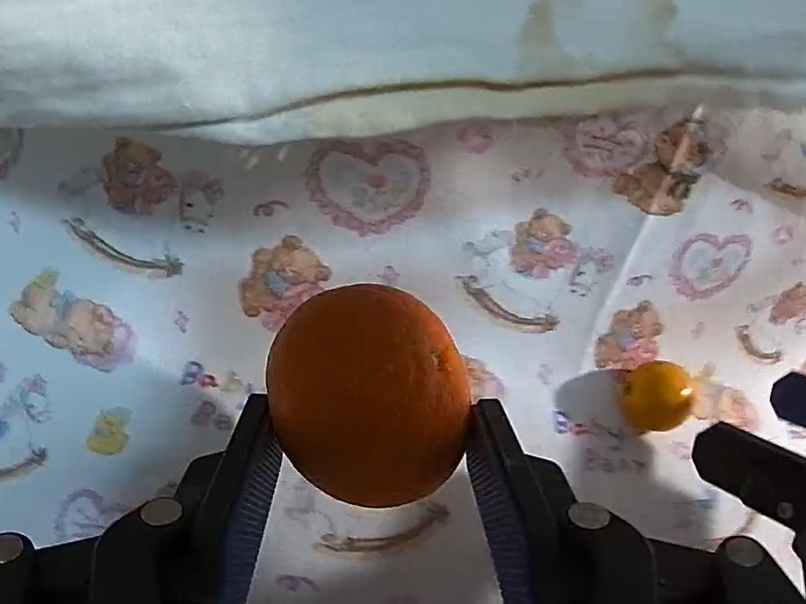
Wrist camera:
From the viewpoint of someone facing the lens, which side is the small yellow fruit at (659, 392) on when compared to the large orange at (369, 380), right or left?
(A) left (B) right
(A)
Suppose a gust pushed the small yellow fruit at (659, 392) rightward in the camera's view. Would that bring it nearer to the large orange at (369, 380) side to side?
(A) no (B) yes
(A)
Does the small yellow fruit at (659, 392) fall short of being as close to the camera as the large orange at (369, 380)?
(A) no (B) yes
(B)
